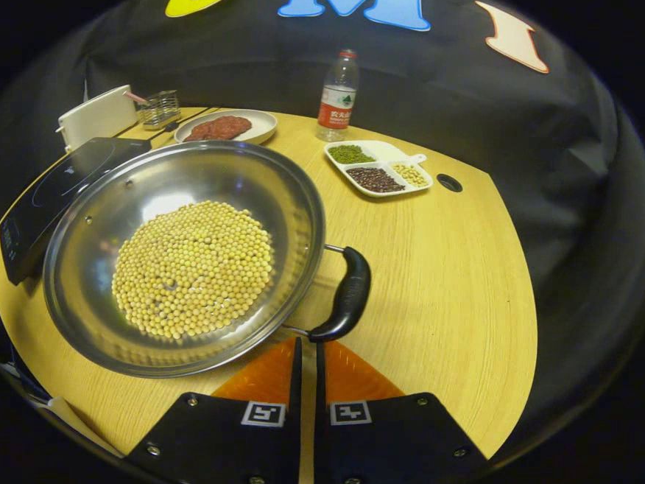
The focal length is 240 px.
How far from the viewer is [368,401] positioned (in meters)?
0.067

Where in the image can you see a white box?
(97, 116)

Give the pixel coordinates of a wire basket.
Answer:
[160,107]

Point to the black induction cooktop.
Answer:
(47, 189)

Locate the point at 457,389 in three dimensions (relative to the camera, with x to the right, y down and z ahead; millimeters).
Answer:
(133, 158, 154)

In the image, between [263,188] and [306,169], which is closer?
[263,188]

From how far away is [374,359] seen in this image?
0.576ft

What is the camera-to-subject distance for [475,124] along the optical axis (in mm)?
384

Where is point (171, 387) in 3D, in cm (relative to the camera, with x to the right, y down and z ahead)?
(-12.3, 13.9, 13.0)

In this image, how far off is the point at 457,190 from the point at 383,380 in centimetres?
39.8

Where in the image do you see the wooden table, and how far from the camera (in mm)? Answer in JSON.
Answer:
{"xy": [445, 274], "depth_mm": 245}

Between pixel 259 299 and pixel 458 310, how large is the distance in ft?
0.667

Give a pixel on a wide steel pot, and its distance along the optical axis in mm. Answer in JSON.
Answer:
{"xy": [286, 193], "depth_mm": 212}

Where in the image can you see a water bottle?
(336,96)

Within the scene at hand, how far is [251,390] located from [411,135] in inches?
22.88

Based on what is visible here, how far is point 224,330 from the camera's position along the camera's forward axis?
6.34 inches

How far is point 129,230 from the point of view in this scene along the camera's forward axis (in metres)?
0.203

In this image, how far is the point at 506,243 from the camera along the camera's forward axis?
0.973ft

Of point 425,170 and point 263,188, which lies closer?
point 263,188

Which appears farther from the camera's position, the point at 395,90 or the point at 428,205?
the point at 395,90

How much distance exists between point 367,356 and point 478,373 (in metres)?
0.130

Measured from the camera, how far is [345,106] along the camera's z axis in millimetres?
359

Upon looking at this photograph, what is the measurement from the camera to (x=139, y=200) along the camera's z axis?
0.214m
